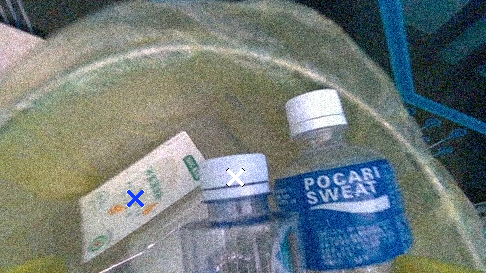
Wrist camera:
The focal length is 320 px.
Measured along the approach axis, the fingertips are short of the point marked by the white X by 5.6 cm.
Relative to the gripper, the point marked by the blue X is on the left.
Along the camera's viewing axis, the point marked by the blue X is 19.9 cm out.
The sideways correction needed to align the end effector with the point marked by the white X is 0.4 cm to the right.
